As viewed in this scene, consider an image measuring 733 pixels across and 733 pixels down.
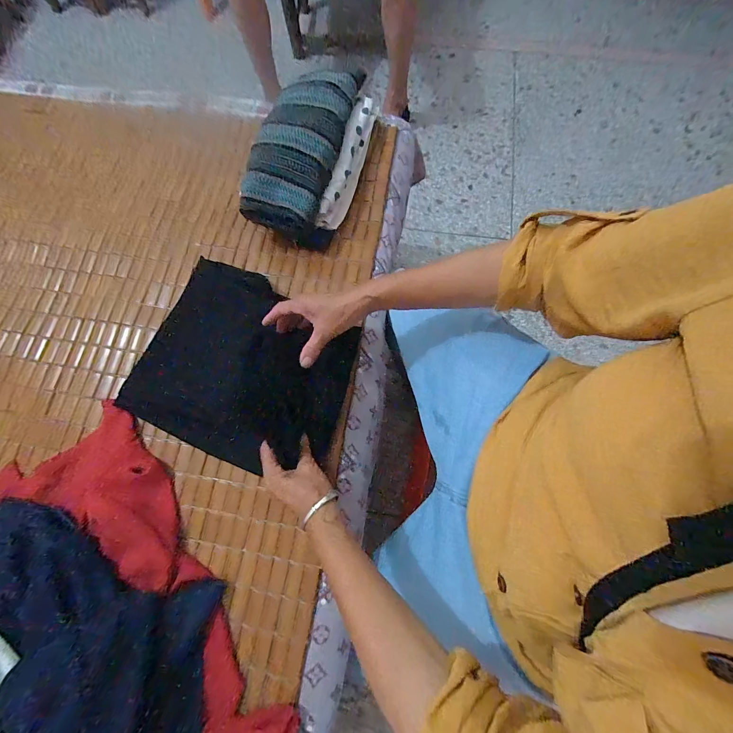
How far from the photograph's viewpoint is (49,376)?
532 mm

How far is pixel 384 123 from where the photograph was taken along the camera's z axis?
620 millimetres

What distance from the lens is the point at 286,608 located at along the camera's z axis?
0.434 metres

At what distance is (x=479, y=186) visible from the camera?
116.1 cm

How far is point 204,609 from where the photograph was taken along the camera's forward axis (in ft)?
1.418

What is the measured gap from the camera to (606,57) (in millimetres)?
1343

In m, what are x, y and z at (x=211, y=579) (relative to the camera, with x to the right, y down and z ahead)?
(-0.207, 0.285, 0.447)

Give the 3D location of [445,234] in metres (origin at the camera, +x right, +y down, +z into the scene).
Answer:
(0.261, -0.434, 1.099)

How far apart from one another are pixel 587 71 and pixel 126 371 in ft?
6.370

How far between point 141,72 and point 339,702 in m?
2.386

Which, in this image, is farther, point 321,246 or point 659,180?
point 659,180

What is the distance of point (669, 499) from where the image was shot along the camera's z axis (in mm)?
179

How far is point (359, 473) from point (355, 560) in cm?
15.5

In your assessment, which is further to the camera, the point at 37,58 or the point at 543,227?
the point at 37,58

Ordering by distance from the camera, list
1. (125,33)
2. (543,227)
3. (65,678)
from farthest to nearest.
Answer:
(125,33), (65,678), (543,227)

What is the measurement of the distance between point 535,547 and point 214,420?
42.8 cm

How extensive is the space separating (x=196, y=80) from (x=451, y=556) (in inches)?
84.37

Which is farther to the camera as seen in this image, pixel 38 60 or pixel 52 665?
pixel 38 60

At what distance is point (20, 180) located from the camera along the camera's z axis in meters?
0.630

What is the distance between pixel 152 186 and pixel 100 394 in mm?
382

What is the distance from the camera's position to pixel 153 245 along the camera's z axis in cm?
58.4

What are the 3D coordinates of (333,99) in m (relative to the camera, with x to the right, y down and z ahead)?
(-0.053, -0.427, 0.534)

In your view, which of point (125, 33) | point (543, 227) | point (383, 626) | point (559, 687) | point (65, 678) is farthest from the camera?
point (125, 33)
